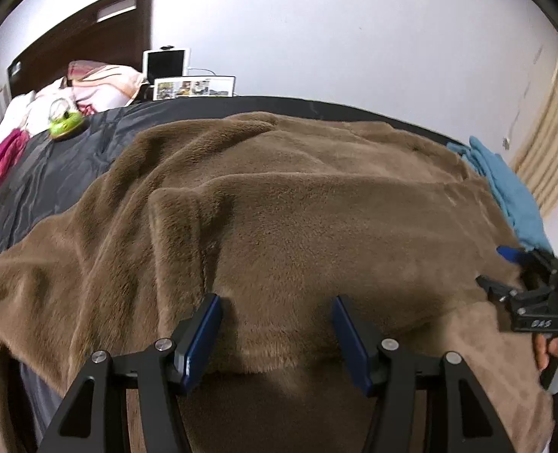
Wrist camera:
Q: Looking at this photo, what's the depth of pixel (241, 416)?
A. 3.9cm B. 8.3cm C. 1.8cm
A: B. 8.3cm
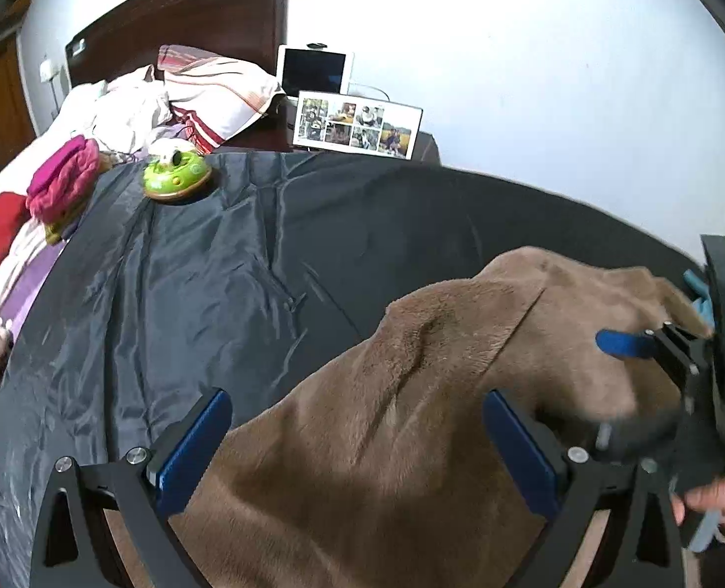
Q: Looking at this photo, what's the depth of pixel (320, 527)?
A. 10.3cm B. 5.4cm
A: A. 10.3cm
